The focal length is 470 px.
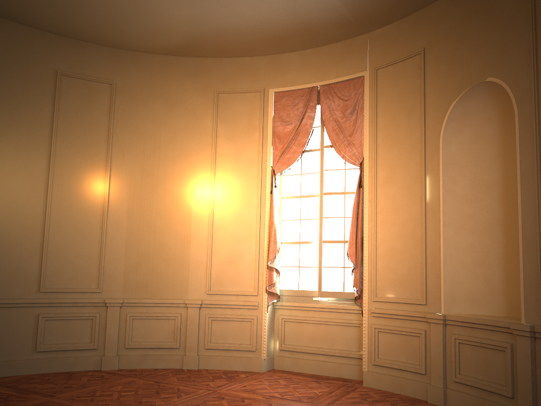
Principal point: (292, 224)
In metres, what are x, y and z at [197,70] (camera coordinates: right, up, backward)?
(-1.32, 2.17, -6.57)

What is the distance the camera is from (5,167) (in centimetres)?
559

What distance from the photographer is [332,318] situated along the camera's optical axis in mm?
5939

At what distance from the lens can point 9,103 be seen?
566cm

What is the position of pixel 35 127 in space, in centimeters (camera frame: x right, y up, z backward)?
(-319, 121, -582)

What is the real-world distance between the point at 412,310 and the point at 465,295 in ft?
1.89

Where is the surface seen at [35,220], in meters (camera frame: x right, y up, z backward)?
(-3.15, 0.05, -5.75)

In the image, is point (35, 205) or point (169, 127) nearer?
point (35, 205)

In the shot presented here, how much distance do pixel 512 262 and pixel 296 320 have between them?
2.77 m

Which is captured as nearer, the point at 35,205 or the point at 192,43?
the point at 35,205

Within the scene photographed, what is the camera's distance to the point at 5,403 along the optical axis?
4344 mm

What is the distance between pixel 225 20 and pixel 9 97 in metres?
2.77

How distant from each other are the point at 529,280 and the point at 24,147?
573cm

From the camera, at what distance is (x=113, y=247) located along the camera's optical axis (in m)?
6.12

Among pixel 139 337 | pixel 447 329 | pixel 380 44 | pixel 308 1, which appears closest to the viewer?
pixel 447 329

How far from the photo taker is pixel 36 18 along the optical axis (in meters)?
5.68

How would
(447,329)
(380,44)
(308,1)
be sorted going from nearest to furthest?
(447,329), (308,1), (380,44)

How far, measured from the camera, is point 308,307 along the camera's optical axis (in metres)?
6.08

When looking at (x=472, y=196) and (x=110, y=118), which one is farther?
(x=110, y=118)

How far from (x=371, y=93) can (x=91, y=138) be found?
144 inches

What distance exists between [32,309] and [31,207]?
1.24 m

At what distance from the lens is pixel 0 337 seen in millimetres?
5447

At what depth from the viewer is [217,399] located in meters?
4.66
